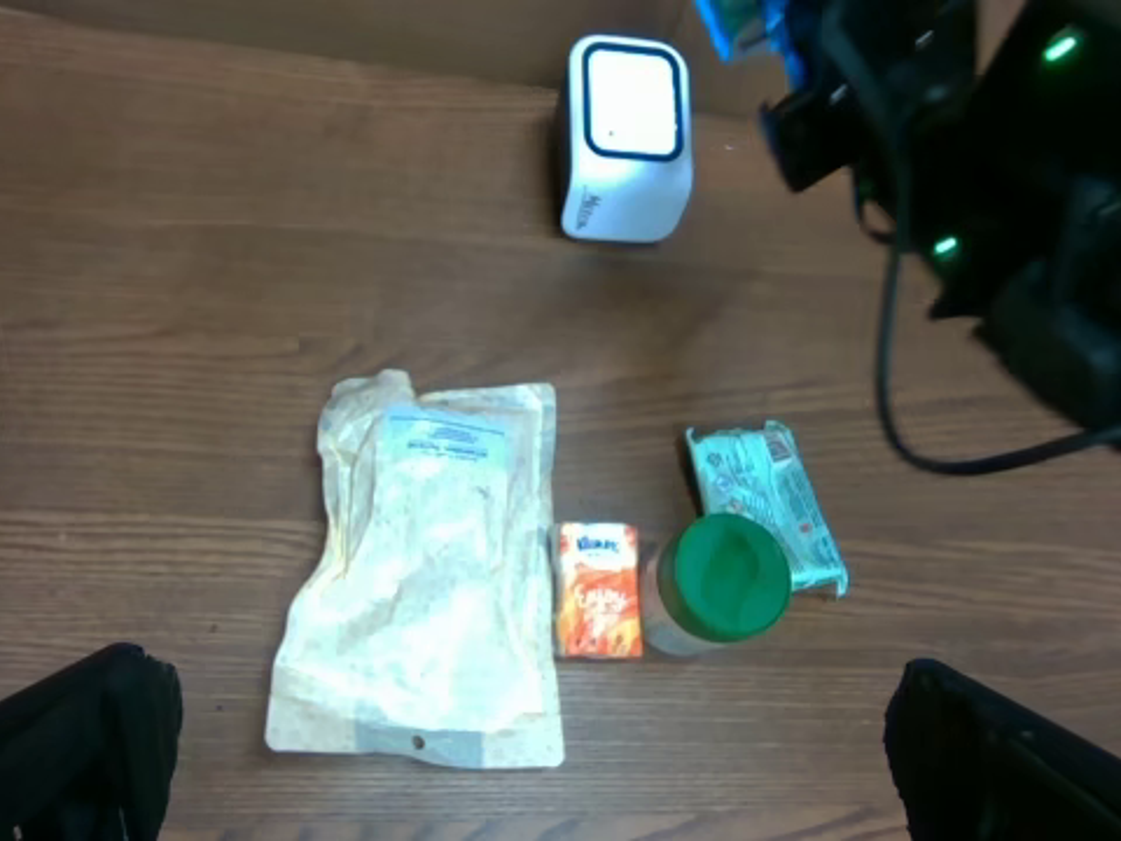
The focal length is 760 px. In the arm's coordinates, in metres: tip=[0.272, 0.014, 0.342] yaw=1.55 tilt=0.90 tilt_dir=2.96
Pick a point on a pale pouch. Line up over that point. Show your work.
Pale pouch: pixel (416, 655)
Going straight down, the gripper lands at: (393, 749)
Error right in the picture ≈ 0.010 m
Error up in the picture ≈ 0.046 m
Picture right, in the arm's axes = (cos(yaw), sin(yaw)) = (cos(1.55), sin(1.55)) = (0.021, 1.000)
Picture up, in the arm's axes = (-sin(yaw), cos(yaw)) = (-1.000, 0.021)
Move = error right * picture right + error up * picture up = 0.010 * (0.021, 1.000) + 0.046 * (-1.000, 0.021) = (-0.046, 0.011) m
Goal = tip + move = (0.272, 0.014) + (-0.046, 0.011) = (0.226, 0.025) m
Length of the move = sqrt((-0.046)^2 + 0.011^2) = 0.047 m
Lined up before the move (within 0.02 m)? 0.047 >= 0.02, so no
